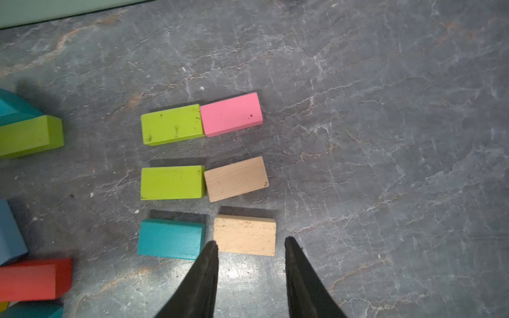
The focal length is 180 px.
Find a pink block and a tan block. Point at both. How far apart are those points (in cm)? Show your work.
Pink block: pixel (231, 114), depth ≈ 18.0 cm
Tan block: pixel (237, 178), depth ≈ 17.5 cm
Offset in the image plane ≈ 6.0 cm
Depth offset = 18.0 − 17.5 = 0.5 cm
Distance = √(offset in the image plane² + depth offset²) = √(6.0² + 0.5²) = 6.0 cm
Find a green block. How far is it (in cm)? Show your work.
Position in the image: (171, 124)
Opposite edges: (142, 131), (201, 120)
Size in pixels = √((201 − 142)² + (131 − 120)²) = 60 px
True size ≈ 6.1 cm
Depth = focal length × true size ÷ size in pixels = 180 × 6.1 ÷ 60 = 18.3 cm
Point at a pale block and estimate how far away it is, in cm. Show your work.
Position in the image: (245, 234)
Opposite edges: (213, 232), (275, 237)
Size in pixels = √((275 − 213)² + (237 − 232)²) = 62 px
True size ≈ 6.0 cm
Depth = focal length × true size ÷ size in pixels = 180 × 6.0 ÷ 62 = 17.4 cm
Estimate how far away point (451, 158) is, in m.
0.185
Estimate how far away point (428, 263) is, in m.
0.176
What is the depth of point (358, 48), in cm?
19.9
